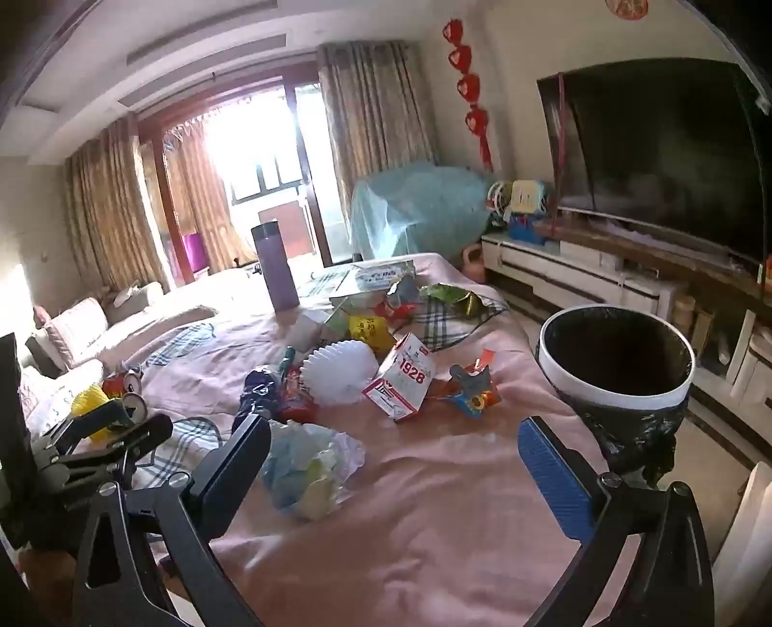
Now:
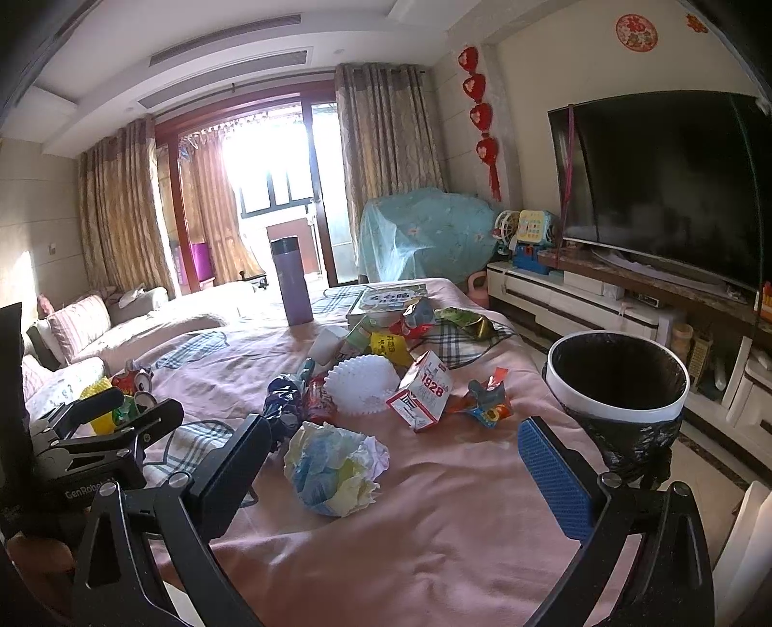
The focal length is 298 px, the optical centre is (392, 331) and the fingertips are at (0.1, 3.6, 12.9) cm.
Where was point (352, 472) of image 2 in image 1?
[318, 474]
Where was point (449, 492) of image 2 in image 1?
[430, 491]
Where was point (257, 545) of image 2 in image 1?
[233, 548]
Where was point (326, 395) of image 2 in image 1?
[303, 385]
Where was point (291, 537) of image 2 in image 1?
[264, 540]
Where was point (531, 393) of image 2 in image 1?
[522, 376]
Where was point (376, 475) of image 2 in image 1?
[349, 473]
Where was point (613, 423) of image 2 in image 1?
[612, 410]
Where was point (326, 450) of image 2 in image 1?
[291, 451]
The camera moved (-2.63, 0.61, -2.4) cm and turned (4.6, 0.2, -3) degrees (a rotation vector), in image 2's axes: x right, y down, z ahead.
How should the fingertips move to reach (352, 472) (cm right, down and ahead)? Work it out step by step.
Match in image 1: (318, 474)
Lens distortion: too large to triangulate
Estimated depth ≈ 19.5 cm
Right of the camera ≈ -2.8 cm
Down from the camera ≈ 10.0 cm
Offset = (right, down, depth) − fingertips = (-2.8, 10.0, 19.5) − (0.1, 3.6, 12.9) = (-2.9, 6.4, 6.6) cm
Between the fingers? no
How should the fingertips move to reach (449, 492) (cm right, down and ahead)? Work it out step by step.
Match in image 1: (430, 491)
Lens distortion: too large to triangulate
Estimated depth ≈ 21.6 cm
Right of the camera ≈ 4.7 cm
Down from the camera ≈ 13.2 cm
Offset = (right, down, depth) − fingertips = (4.7, 13.2, 21.6) − (0.1, 3.6, 12.9) = (4.6, 9.6, 8.7) cm
Between the fingers? no
